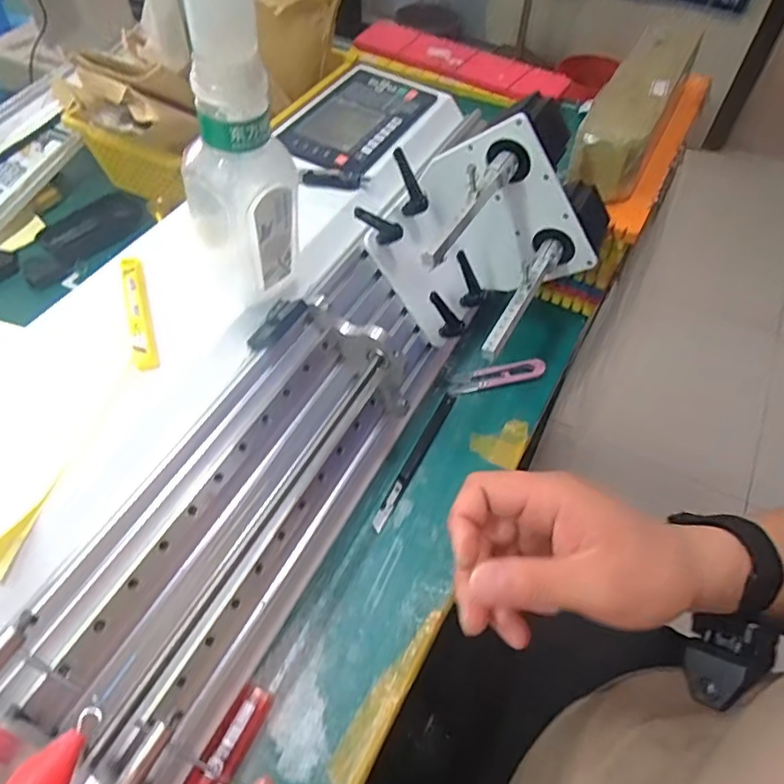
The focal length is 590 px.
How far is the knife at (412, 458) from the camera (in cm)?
50.4
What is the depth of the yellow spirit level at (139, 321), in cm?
40.4
